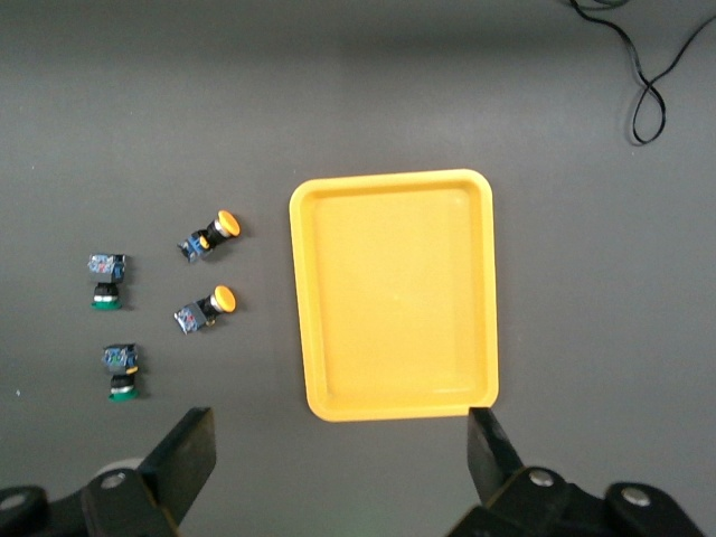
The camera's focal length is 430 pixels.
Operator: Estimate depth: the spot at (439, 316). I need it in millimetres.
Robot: 614 millimetres
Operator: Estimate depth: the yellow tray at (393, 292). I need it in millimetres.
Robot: 611 millimetres
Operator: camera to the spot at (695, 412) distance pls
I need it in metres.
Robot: 0.618 metres
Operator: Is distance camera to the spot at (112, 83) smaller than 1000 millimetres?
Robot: Yes
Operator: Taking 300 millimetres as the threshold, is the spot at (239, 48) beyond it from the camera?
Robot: Yes
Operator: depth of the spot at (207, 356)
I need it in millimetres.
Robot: 638 millimetres
